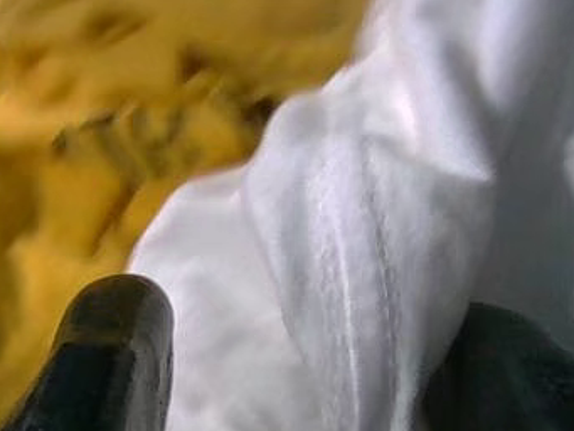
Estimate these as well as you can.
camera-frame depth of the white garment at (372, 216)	80mm
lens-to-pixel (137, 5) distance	182mm
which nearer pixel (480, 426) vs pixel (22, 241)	pixel (480, 426)
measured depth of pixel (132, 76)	191mm
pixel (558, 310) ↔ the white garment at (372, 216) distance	36mm
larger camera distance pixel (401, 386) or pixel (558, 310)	pixel (558, 310)
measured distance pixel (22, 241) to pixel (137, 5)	73mm
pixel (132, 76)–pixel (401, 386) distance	140mm
